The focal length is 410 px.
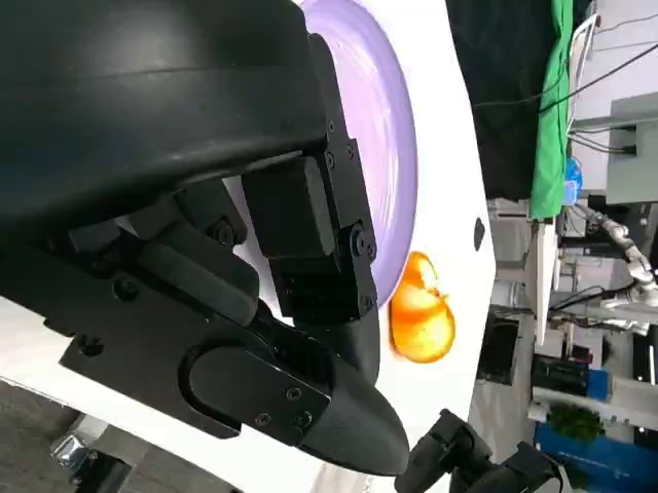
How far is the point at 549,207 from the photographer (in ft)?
3.263

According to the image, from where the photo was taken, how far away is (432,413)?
1.628ft

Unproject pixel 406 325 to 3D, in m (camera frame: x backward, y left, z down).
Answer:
(-0.352, -0.063, 0.067)

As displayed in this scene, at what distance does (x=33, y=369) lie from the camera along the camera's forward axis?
0.416 ft

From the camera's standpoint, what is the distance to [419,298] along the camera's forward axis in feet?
1.159

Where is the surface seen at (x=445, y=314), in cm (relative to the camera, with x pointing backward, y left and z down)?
(-36.8, -10.1, 6.1)

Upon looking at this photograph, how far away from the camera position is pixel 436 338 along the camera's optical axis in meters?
0.361

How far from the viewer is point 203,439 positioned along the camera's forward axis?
0.623 feet

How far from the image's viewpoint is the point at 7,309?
0.122m

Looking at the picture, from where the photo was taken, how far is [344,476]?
1.021 ft

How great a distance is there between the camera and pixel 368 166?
11.69 inches
